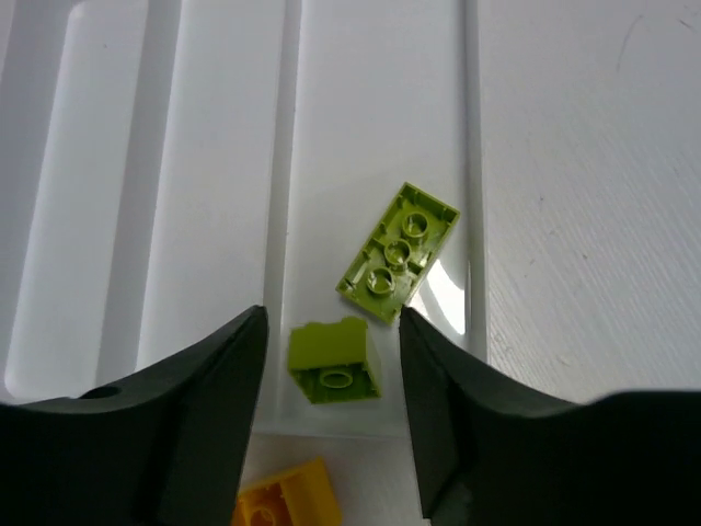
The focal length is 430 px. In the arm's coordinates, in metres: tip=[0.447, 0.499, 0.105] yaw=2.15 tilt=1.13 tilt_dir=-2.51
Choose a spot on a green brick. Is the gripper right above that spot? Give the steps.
Green brick: pixel (332, 358)
Spot straight below the gripper: (344, 328)
Gap right in the picture ≈ -0.004 m
Gap up in the picture ≈ -0.013 m
Picture right, in the arm's axes = (cos(yaw), sin(yaw)) = (cos(2.15), sin(2.15)) = (-0.547, 0.837)
Picture up, in the arm's axes = (-sin(yaw), cos(yaw)) = (-0.837, -0.547)
Move = gap right × picture right + gap up × picture up = -0.004 × (-0.547, 0.837) + (-0.013) × (-0.837, -0.547) = (0.013, 0.004) m
Target = tip + move = (0.447, 0.499) + (0.013, 0.004) = (0.460, 0.503) m
Length of the move = √(0.013² + 0.004²) = 0.014 m
Lined up (within 0.02 m)? 0.014 < 0.02, so yes
